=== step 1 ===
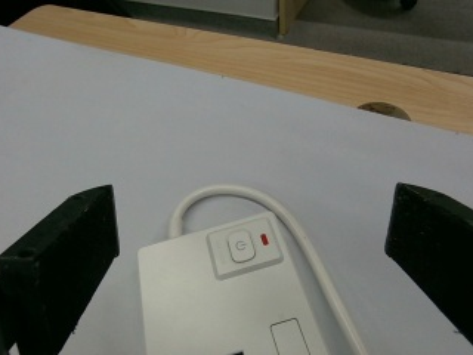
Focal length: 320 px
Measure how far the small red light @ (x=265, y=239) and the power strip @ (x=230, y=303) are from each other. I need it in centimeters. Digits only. 4.0
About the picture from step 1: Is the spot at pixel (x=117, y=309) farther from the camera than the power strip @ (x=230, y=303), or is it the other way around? spot at pixel (x=117, y=309)
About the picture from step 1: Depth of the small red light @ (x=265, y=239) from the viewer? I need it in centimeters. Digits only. 18.2
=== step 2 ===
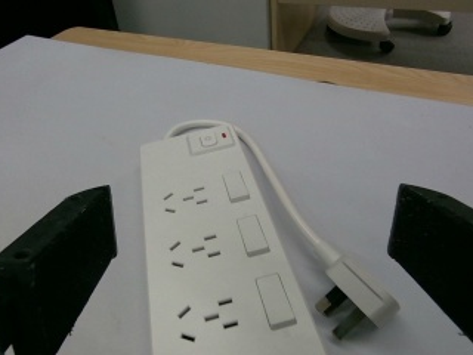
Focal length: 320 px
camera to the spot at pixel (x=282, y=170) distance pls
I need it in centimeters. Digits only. 27.7
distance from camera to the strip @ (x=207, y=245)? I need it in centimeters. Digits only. 20.5
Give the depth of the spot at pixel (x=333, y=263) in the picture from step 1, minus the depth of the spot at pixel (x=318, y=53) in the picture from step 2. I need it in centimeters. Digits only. -150.2
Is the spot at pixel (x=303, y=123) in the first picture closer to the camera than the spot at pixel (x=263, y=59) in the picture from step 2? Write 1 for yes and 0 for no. 1
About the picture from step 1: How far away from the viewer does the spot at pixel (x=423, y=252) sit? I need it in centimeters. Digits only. 8.7
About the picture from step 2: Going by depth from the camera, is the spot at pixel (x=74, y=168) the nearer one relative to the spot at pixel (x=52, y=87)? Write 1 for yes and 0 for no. 1
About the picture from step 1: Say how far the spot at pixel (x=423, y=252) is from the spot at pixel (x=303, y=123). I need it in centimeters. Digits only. 19.2
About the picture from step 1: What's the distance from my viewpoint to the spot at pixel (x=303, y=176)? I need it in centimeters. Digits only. 23.7
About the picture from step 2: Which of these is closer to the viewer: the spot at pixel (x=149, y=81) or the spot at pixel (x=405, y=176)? spot at pixel (x=405, y=176)
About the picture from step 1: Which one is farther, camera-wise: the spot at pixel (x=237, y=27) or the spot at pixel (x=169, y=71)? spot at pixel (x=237, y=27)
